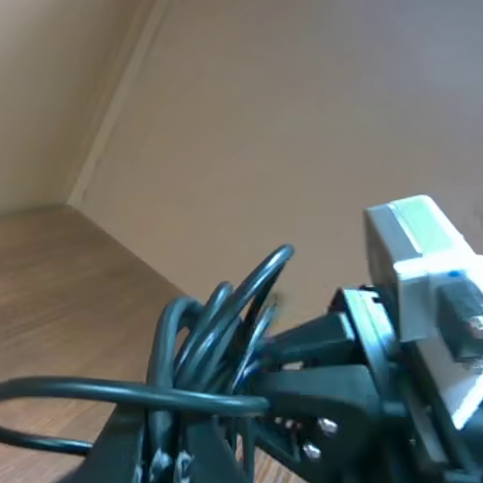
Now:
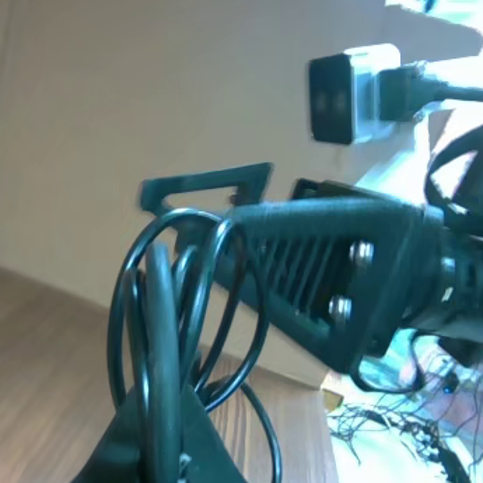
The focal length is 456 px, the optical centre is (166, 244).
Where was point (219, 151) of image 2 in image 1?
[348, 171]
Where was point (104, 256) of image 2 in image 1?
[200, 247]
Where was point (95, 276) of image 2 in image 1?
[186, 263]
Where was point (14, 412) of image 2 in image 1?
[77, 365]
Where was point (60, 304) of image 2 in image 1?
[146, 280]
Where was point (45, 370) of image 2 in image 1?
[115, 337]
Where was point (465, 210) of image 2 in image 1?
moved
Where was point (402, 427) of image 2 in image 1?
out of view
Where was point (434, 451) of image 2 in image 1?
out of view
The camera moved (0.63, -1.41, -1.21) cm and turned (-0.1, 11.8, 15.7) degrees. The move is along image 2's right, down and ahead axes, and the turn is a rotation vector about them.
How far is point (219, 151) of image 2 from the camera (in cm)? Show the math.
In image 1: (348, 171)
Lens distortion: small
Corrected for the turn = (348, 171) rotated by (0.1, -11.8, -15.7) degrees = (223, 142)
Parallax in y = 142 - 151 = -9 px, too small to triangulate
Depth by eye ~ 79.3 cm
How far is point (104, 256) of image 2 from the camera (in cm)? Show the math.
In image 1: (200, 247)
Lens distortion: small
Corrected for the turn = (200, 247) rotated by (0.1, -11.8, -15.7) degrees = (106, 250)
Parallax in y = 250 - 256 = -6 px, too small to triangulate
Depth by eye ~ 90.2 cm
